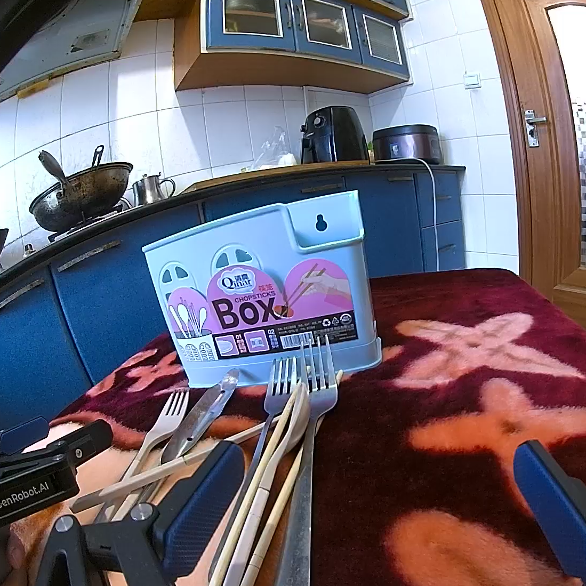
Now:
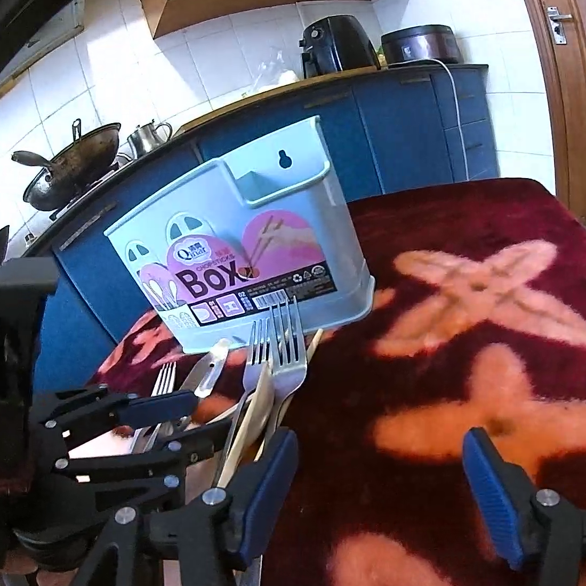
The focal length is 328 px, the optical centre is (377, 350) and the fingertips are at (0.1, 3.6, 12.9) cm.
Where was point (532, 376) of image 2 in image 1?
[530, 395]
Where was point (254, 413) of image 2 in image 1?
[297, 424]
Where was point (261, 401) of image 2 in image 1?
[302, 413]
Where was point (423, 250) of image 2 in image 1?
[420, 320]
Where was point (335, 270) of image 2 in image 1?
[359, 320]
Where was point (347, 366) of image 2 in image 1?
[373, 396]
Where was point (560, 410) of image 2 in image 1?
[556, 414]
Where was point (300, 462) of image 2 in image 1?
[342, 466]
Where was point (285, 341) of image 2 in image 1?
[314, 372]
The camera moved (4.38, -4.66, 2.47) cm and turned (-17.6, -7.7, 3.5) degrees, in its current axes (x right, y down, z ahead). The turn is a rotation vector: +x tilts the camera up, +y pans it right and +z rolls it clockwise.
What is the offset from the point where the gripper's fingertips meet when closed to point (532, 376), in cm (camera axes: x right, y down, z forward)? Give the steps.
In image 1: (530, 395)
Lens distortion: significant, but it mostly cancels in the depth
Corrected for the turn = (530, 395) rotated by (17.6, 7.7, -3.5) degrees = (589, 281)
Shift in y = 281 − 376 = -95 px
Pixels from centre = 281 − 350 = -69 px
Depth = (focal length × move down − pixels from centre × move ahead) / shift = (328 × (-4.66) − (-69) × 2.47) / (-95) = (-1528.48 − (-170.43)) / (-95) = -1358.05 / (-95) = 14.3 cm
Right of the camera ≈ 7.4 cm
Down from the camera ≈ 1.3 cm
From the fingertips = (right, down, depth) − fingertips = (7.4, 1.3, 14.3) − (0.1, 3.6, 12.9) = (7.3, -2.3, 1.4) cm
Would the fingertips close on that exact spot? no
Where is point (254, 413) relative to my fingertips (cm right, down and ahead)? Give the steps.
In image 1: (297, 424)
Lens distortion: small
Corrected for the turn = (297, 424) rotated by (17.6, 7.7, -3.5) degrees = (345, 325)
Shift in x = 345 − 254 = 91 px
Pixels from centre = 345 − 377 = -32 px
Depth = (focal length × move right − pixels from centre × move ahead) / shift = (328 × 4.38 − (-32) × 2.47) / 91 = (1436.64 − (-79.04)) / 91 = 1515.68 / 91 = 16.7 cm
Right of the camera ≈ -6.7 cm
Down from the camera ≈ 3.5 cm
From the fingertips = (right, down, depth) − fingertips = (-6.7, 3.5, 16.7) − (0.1, 3.6, 12.9) = (-6.8, -0.1, 3.8) cm
Would the fingertips close on that exact spot? no
